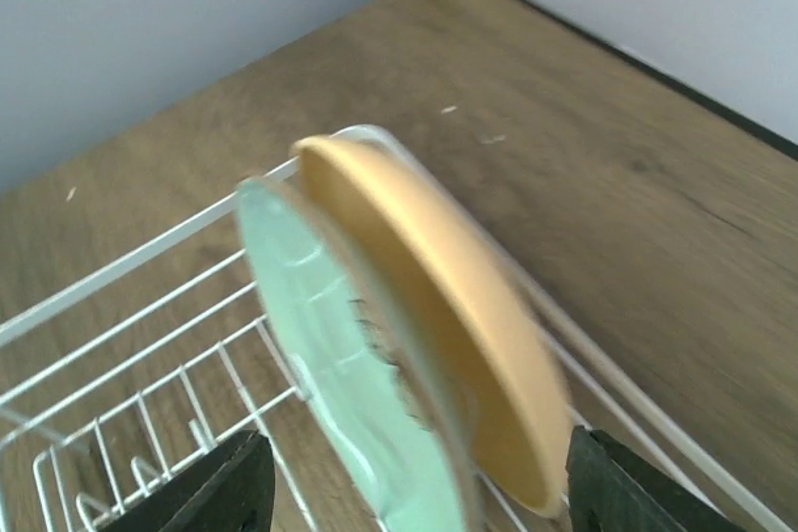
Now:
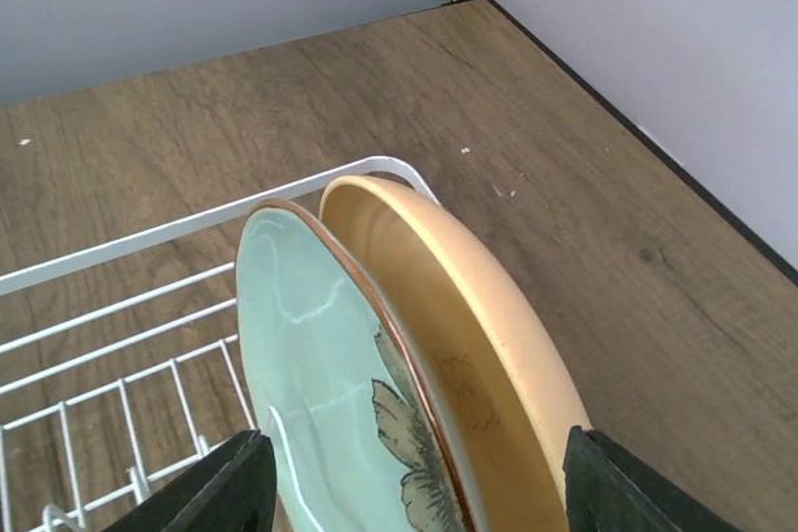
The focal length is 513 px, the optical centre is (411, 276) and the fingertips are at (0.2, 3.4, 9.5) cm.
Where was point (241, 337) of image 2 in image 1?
[270, 314]
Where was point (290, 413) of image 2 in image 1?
[322, 370]
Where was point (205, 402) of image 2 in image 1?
[255, 375]
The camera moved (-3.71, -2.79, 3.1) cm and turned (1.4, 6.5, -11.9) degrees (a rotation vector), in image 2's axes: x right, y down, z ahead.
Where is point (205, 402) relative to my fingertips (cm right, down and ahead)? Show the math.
In image 1: (255, 375)
Lens distortion: small
With the camera's turn undone = (255, 375) rotated by (-1.4, -6.5, 11.9) degrees = (169, 350)
Disparity in y = 350 − 402 = -52 px
Pixels from centre = 350 − 276 = 74 px
Depth = (focal length × move down − pixels from centre × move ahead) ÷ disparity = (513 × (-2.79) − 74 × 3.1) ÷ (-52) = (-1431.27 − 229.4) ÷ (-52) = -1660.67 ÷ (-52) = 31.9 cm
Right of the camera = (x − centre x) × depth ÷ focal length = (205 − 411) × 31.9 ÷ 513 = -12.8 cm
Down from the camera = (y − centre y) × depth ÷ focal length = (402 − 276) × 31.9 ÷ 513 = 7.8 cm
Offset = (right, down, depth) − fingertips = (-12.8, 7.8, 31.9) − (0.2, 3.4, 9.5) = (-13.0, 4.4, 22.4) cm
Between the fingers? no
